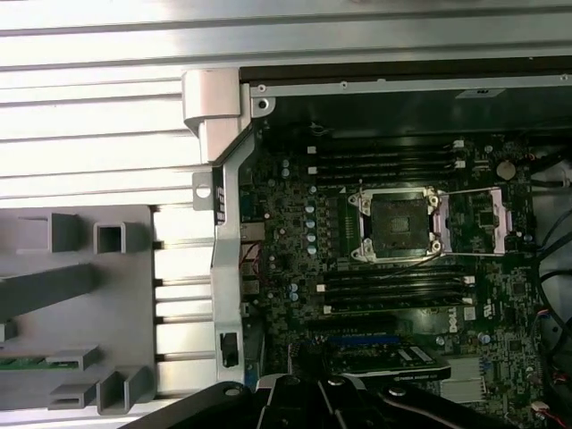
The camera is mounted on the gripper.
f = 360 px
Which is closer: the surface at column 450, row 413, the green memory stick at column 28, row 363?
(A) the green memory stick at column 28, row 363
(B) the surface at column 450, row 413

B

I wonder if the surface at column 362, row 180 is further away from the camera than the surface at column 552, row 104.
(A) No
(B) Yes

B

what's the gap in depth from the surface at column 291, row 69 to the surface at column 35, row 113
(A) 92 millimetres
(B) 536 millimetres
(C) 166 millimetres
(D) 298 millimetres

C

Using depth, how far is the surface at column 291, row 69 from the green memory stick at column 28, row 363?
(A) 198 millimetres
(B) 105 millimetres
(C) 374 millimetres

C

The surface at column 484, row 270 is how far from the camera?
(A) 609 millimetres
(B) 363 millimetres

B

Can you tell how far the surface at column 107, row 367 is from the camera?
(A) 367 millimetres
(B) 556 millimetres
(C) 242 millimetres
(D) 160 millimetres

A

